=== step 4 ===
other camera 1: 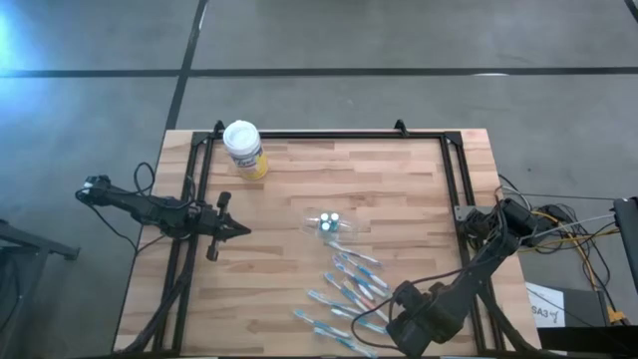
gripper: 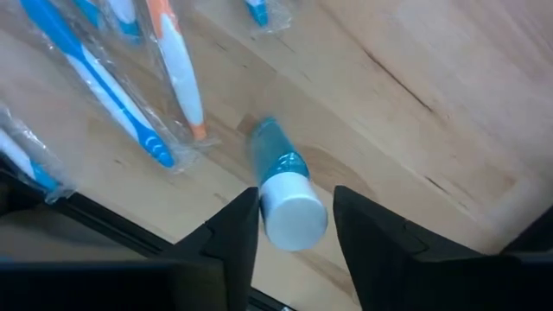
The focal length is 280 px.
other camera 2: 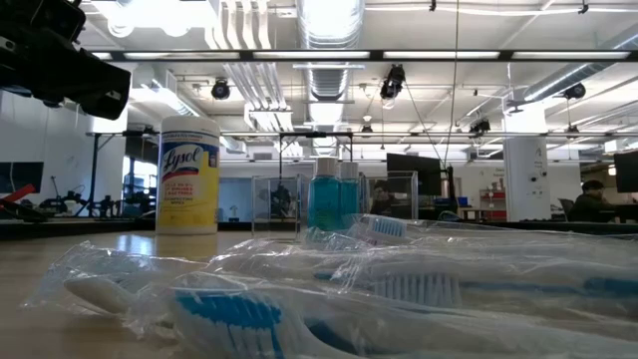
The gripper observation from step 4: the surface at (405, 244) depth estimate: 2.5 inches
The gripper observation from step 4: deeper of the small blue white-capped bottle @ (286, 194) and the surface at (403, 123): The surface at (403, 123)
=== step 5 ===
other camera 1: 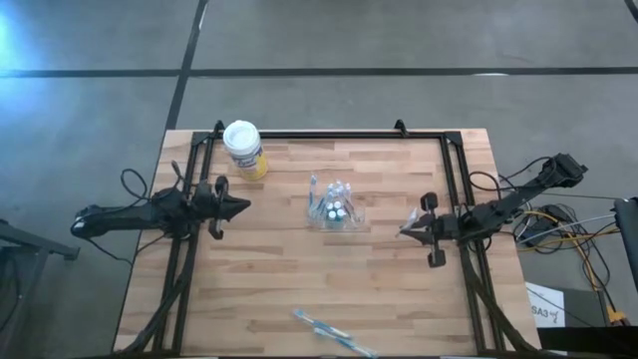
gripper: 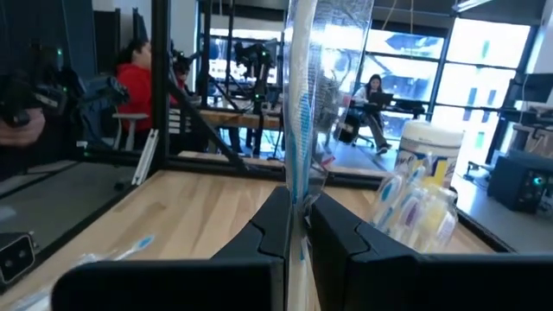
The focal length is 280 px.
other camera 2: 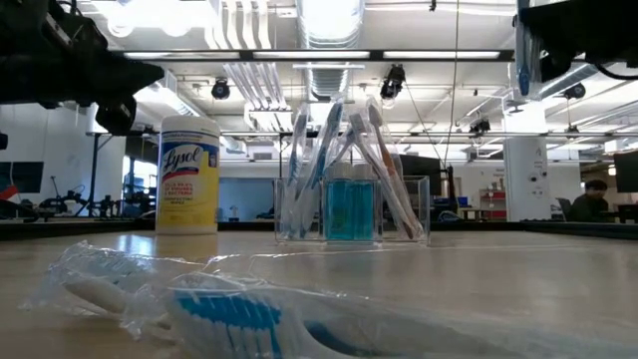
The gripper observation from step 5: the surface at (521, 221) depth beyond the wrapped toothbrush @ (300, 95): 94.6 inches
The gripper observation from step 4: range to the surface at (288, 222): 3.7 inches
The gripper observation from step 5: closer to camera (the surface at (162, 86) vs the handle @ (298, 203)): The handle @ (298, 203)
